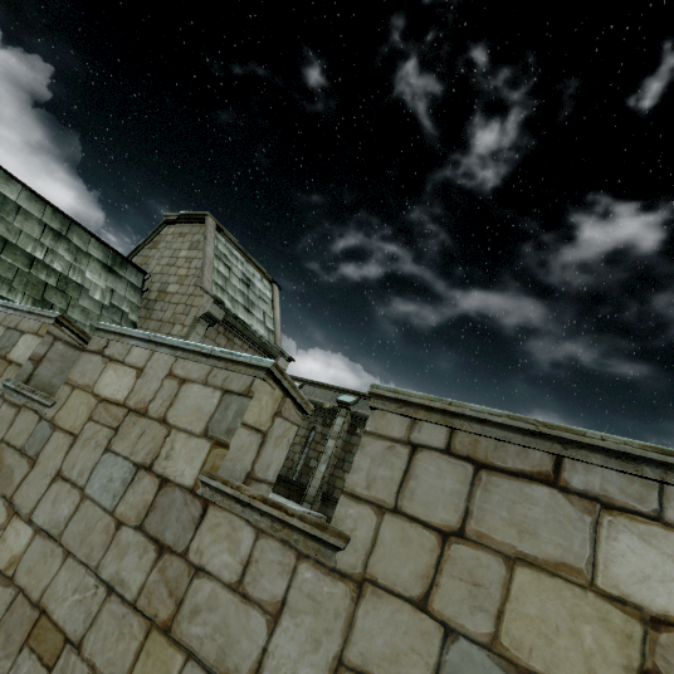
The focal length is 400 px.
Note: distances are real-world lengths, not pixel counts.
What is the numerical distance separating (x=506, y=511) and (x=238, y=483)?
1582 millimetres

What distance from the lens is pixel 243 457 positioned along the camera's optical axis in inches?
109

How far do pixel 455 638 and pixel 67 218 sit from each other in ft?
48.6

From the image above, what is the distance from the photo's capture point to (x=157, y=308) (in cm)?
1358

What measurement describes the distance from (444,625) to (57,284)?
13.1m

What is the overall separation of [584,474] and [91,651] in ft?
9.63

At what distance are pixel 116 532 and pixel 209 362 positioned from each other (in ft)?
4.27

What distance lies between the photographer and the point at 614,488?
5.40ft

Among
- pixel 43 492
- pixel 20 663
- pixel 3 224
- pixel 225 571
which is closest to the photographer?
pixel 225 571

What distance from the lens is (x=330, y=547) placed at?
2.07 meters

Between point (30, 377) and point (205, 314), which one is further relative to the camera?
point (205, 314)

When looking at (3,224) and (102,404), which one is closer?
(102,404)

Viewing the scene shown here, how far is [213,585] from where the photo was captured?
89.8 inches

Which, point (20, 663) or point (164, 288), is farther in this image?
point (164, 288)

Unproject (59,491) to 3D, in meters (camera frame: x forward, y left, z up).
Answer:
(3.25, 2.18, -1.22)

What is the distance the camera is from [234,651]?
6.67 ft

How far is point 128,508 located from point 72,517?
0.58 metres

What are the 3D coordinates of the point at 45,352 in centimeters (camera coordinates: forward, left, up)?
(465, 323, -19)

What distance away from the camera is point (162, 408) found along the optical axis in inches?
125

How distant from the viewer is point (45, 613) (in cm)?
271

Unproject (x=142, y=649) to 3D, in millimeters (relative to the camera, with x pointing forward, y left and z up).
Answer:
(2283, 1095, -1776)

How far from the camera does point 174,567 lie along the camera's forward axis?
2.45 m

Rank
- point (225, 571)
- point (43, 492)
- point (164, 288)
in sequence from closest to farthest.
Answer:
1. point (225, 571)
2. point (43, 492)
3. point (164, 288)
